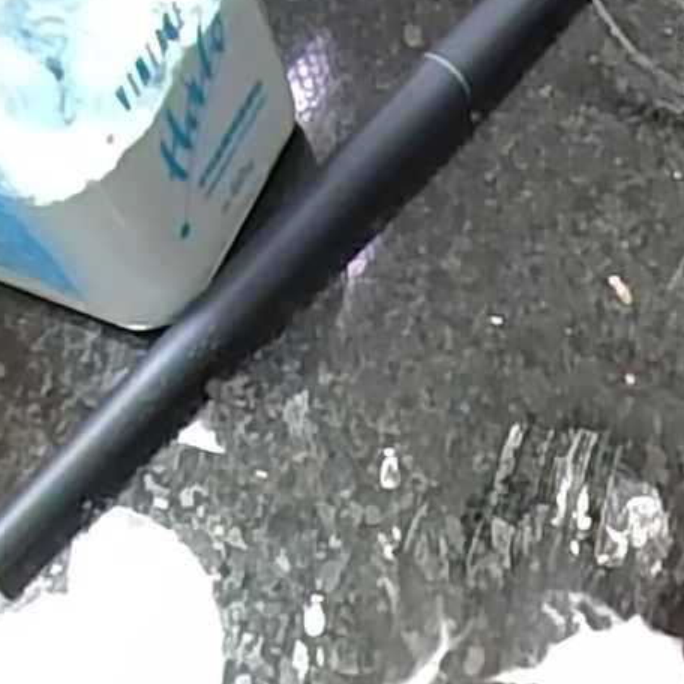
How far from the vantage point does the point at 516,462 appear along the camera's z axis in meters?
0.13

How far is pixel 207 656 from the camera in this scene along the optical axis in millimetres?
130

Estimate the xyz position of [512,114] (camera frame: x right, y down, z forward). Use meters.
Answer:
(0.023, -0.031, 0.153)

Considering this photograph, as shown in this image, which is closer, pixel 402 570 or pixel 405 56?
pixel 402 570

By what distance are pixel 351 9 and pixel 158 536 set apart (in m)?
0.08

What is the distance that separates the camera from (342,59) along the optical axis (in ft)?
0.53

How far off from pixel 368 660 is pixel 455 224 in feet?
0.18

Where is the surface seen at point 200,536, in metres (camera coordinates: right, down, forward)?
(-0.016, 0.023, 0.136)

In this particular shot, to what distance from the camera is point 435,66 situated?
5.80 inches

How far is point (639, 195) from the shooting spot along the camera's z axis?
14.5 centimetres

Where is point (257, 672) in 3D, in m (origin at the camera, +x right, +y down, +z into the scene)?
(-0.009, 0.036, 0.129)

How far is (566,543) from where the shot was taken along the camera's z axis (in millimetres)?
129

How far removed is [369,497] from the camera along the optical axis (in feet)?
0.44

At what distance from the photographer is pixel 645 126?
14.9 cm

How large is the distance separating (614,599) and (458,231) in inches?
1.98

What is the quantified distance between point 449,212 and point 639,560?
0.05 m

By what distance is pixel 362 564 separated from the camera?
0.13 m

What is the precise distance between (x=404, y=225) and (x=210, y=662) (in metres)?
0.06

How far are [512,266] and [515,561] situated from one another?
3.8 centimetres

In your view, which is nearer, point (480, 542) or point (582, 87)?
point (480, 542)

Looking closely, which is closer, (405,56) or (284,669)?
(284,669)
